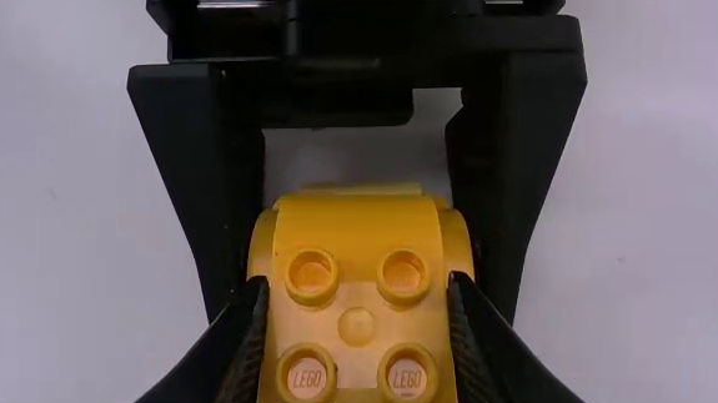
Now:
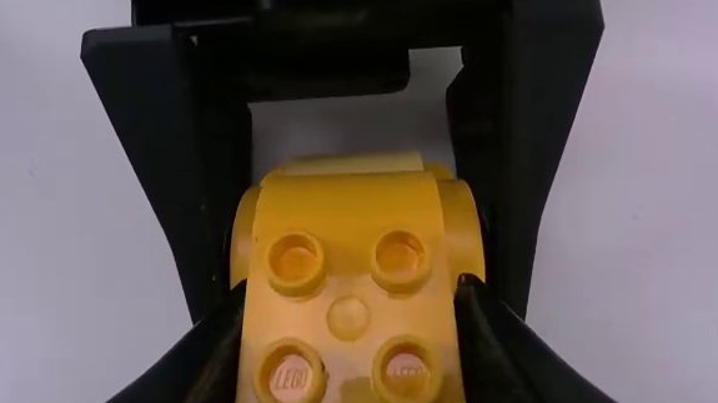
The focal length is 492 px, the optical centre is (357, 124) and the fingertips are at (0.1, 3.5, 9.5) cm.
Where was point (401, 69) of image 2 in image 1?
[406, 107]
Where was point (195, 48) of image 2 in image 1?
[224, 80]
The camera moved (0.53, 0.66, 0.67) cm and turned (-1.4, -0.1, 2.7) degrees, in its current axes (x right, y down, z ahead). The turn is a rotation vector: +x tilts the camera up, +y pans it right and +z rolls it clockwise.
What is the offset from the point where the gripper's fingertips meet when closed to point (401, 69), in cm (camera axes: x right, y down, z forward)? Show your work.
In image 1: (406, 107)
Lens distortion: small
With the camera's turn undone = (406, 107) rotated by (1.4, 0.1, -2.7) degrees = (406, 93)
Disparity in y = 93 − 69 = 24 px
Pixels from centre = 93 − 124 = -31 px
Depth = (focal length × move down − pixels from centre × move ahead) / disparity = (492 × 0.66 − (-31) × 0.67) / 24 = (324.72 − (-20.77)) / 24 = 345.49 / 24 = 14.4 cm
Right of the camera = (x − centre x) × depth / focal length = (401 − 357) × 14.4 / 492 = 1.3 cm
Down from the camera = (y − centre y) × depth / focal length = (69 − 124) × 14.4 / 492 = -1.6 cm
Offset = (right, down, depth) − fingertips = (1.3, -1.6, 14.4) − (0.1, 3.5, 9.5) = (1.2, -5.1, 4.9) cm
Between the fingers? no
